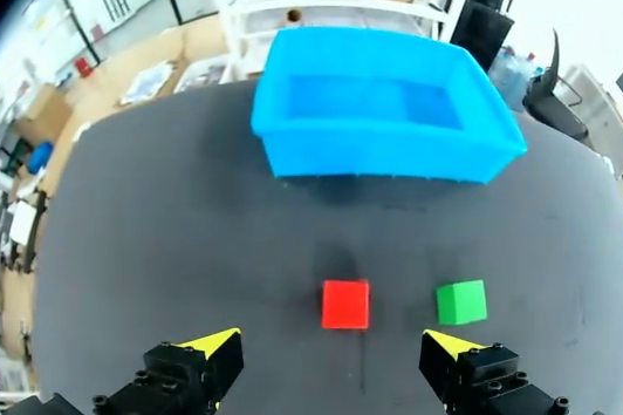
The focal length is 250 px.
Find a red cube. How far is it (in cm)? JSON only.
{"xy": [344, 303], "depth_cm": 15.7}
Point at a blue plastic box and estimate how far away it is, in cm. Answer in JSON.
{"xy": [380, 149], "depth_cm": 17.8}
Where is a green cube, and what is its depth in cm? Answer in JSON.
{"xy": [460, 303], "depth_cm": 15.9}
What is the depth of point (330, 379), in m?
0.166
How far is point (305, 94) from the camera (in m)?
0.244
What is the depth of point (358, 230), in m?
0.202
